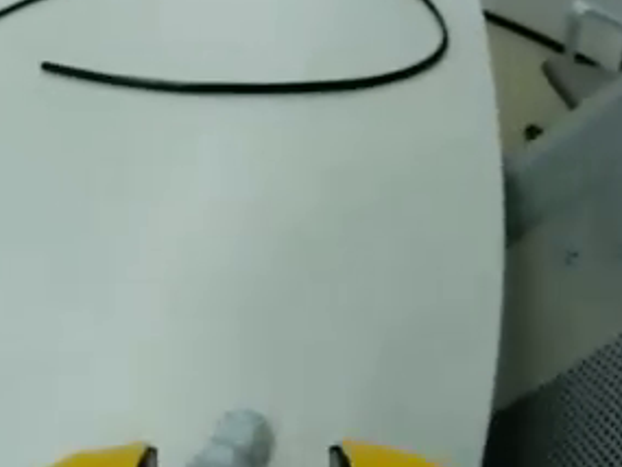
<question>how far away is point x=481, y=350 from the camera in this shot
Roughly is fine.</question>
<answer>The picture puts point x=481, y=350 at a depth of 8 inches.</answer>
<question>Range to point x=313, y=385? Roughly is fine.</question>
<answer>Relative to the camera, point x=313, y=385 sits at a depth of 7 inches.</answer>
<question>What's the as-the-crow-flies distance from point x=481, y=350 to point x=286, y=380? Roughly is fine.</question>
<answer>A straight line from point x=481, y=350 to point x=286, y=380 would be 4 inches long.</answer>
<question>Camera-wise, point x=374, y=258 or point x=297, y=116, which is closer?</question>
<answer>The nearer to the camera, of point x=374, y=258 and point x=297, y=116, is point x=374, y=258.</answer>
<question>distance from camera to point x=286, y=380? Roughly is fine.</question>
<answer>The estimated depth of point x=286, y=380 from the camera is 7 inches.</answer>
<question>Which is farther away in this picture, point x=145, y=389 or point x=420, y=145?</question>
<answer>From the camera's viewpoint, the farther of point x=145, y=389 and point x=420, y=145 is point x=420, y=145.</answer>
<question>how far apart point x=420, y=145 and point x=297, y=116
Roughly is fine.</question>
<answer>The distance separating point x=420, y=145 and point x=297, y=116 is roughly 3 inches.</answer>
